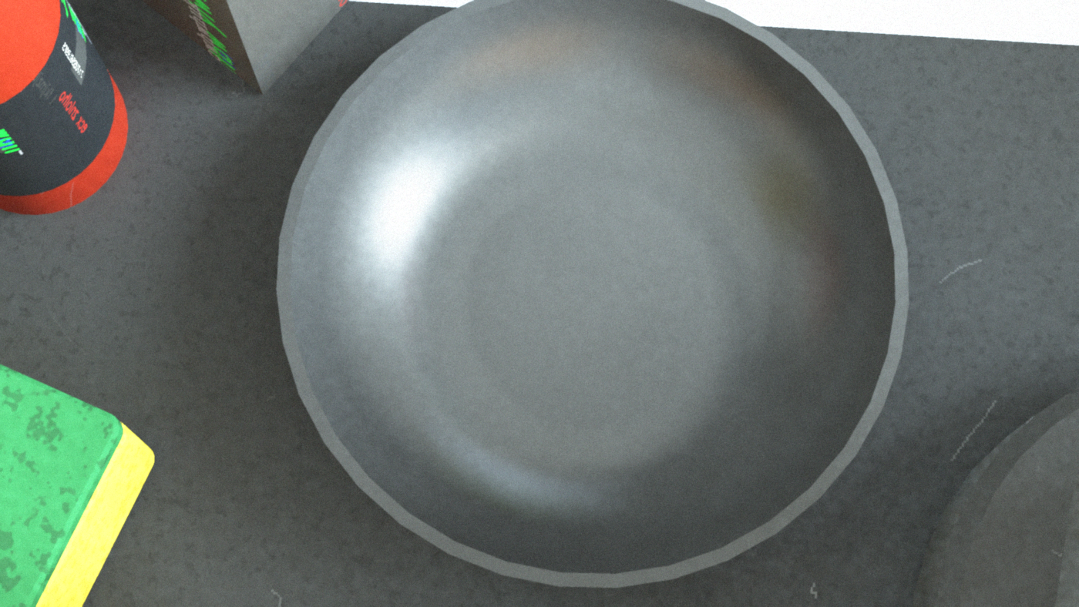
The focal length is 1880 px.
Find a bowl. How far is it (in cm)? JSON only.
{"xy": [593, 286], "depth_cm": 44.5}
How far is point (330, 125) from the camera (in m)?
0.427
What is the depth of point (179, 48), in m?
0.464
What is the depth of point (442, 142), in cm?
44.7
